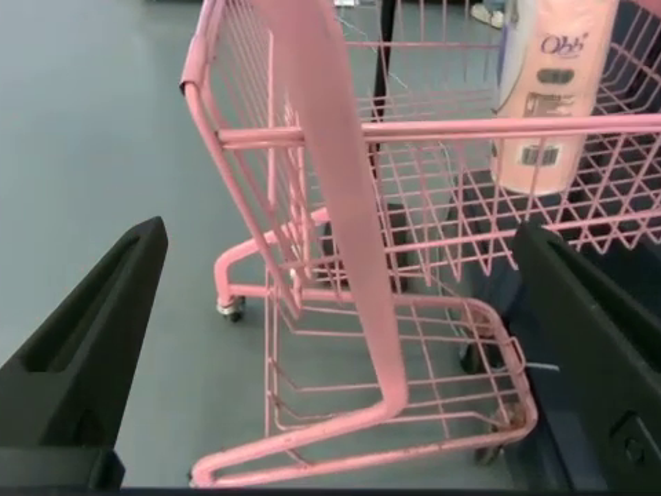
**Let me check the distance from the surface at (660,53) to the surface at (532,76).
1) 51.3 centimeters 2) 35.0 centimeters 3) 23.9 centimeters**
3) 23.9 centimeters

**What's the camera depth reading for the surface at (660,53)?
1) 49.9 centimeters 2) 32.9 centimeters**
1) 49.9 centimeters

**depth of the surface at (532,76)
1) 37.3 centimeters 2) 70.1 centimeters**
1) 37.3 centimeters

**How far back from the lens is the surface at (609,94)?
1) 55.5 centimeters 2) 79.8 centimeters**
1) 55.5 centimeters

**I'd like to know the distance between the surface at (539,360) and the surface at (643,419).
1) 21.7 centimeters 2) 10.8 centimeters 3) 86.6 centimeters 4) 43.3 centimeters**
3) 86.6 centimeters

**How far does the camera sit from the surface at (539,360)?
1) 137.8 centimeters 2) 221.8 centimeters 3) 85.6 centimeters 4) 357.1 centimeters**
3) 85.6 centimeters

